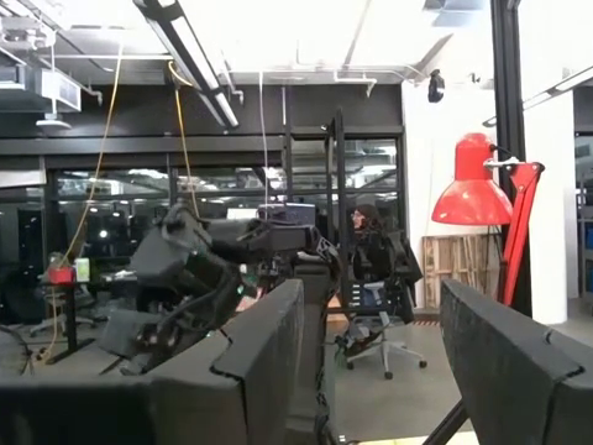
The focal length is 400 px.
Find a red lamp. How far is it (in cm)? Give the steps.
Pixel: (473, 204)
Edge pixels: (436, 205), (528, 227)
Apparent size = √((528 − 436)² + (227 − 205)²) = 95 px
Real size ≈ 13.4 cm
Distance from the camera = focal length × real size / apparent size = 400 × 13.4 / 95 = 56.4 cm
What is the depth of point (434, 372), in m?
3.259
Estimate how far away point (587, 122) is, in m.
5.044
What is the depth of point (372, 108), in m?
5.267
